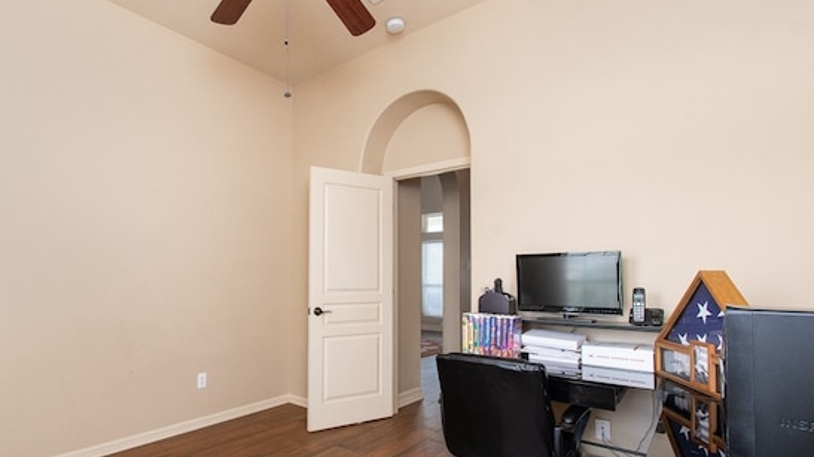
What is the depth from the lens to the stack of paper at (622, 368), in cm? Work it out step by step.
Edges: (580, 362), (654, 367)
True span across the view: about 38.4 cm
Apparent span = sqrt((654 - 580)^2 + (367 - 362)^2) = 74 px
Focal length: about 430 px
Depth = focal length * true span / apparent span = 430 * 38.4 / 74 = 223.1 cm
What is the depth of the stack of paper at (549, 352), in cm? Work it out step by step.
Edges: (521, 340), (585, 340)
True span across the view: about 37.3 cm
Apparent span = 585 - 521 = 64 px
Depth = focal length * true span / apparent span = 430 * 37.3 / 64 = 250.6 cm
